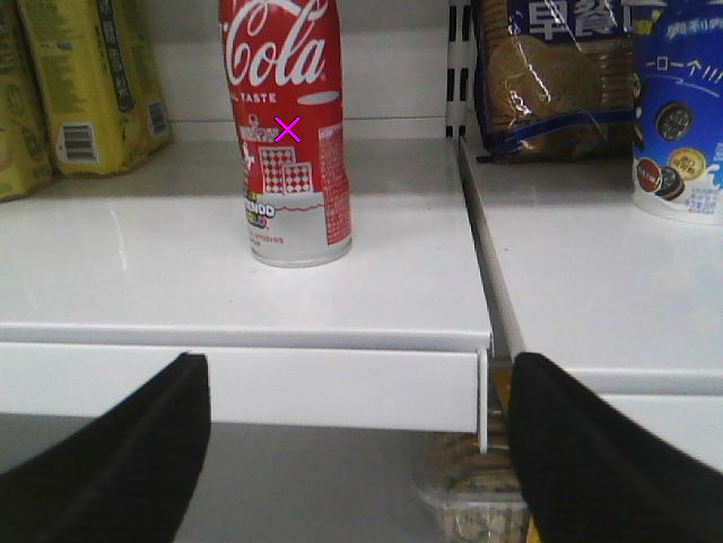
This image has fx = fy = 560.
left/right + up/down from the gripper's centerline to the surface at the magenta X 3.0 cm to the left and 3.4 cm up should do it.
